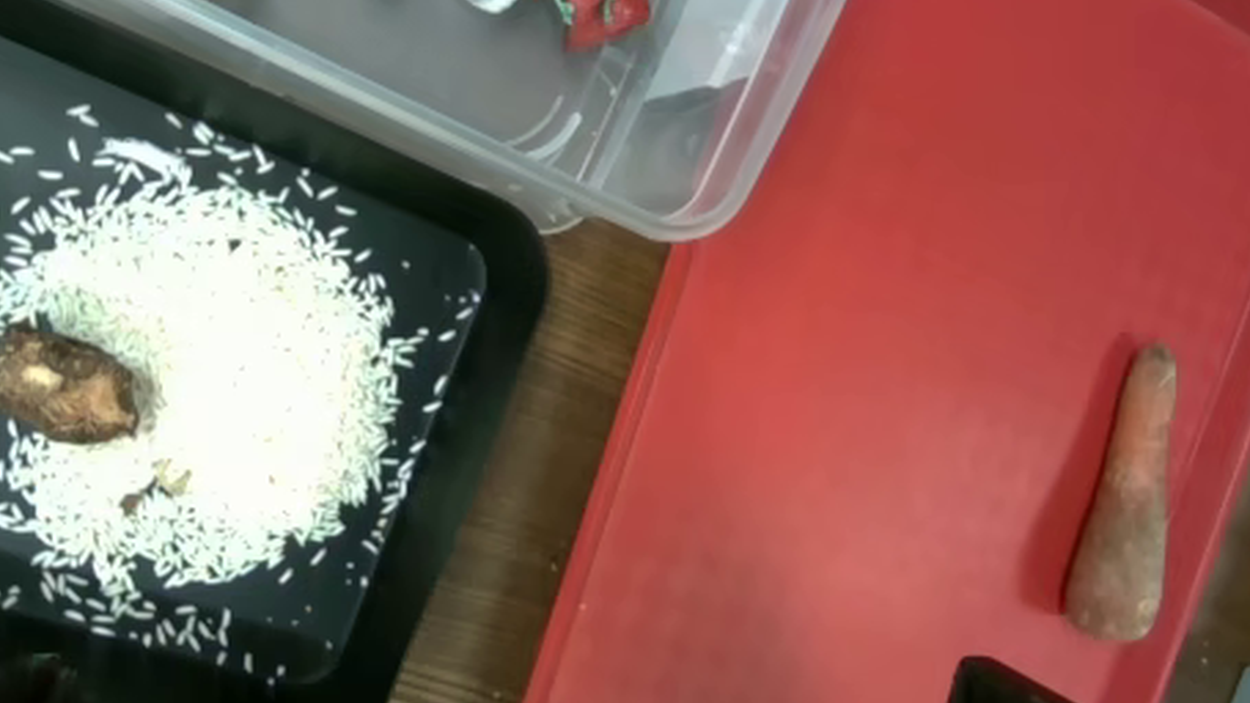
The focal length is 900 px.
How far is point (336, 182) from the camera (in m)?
0.29
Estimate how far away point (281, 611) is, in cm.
30.2
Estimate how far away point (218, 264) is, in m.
0.28
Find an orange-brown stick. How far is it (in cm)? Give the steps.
Pixel: (1111, 583)
Edge pixels: (1107, 639), (1144, 350)
Size in the image = √((1144 - 1107)² + (639 - 350)²) = 291 px
Actual size ≈ 12.4 cm
Depth = focal length × actual size / size in the image = 900 × 12.4 / 291 = 38.4 cm
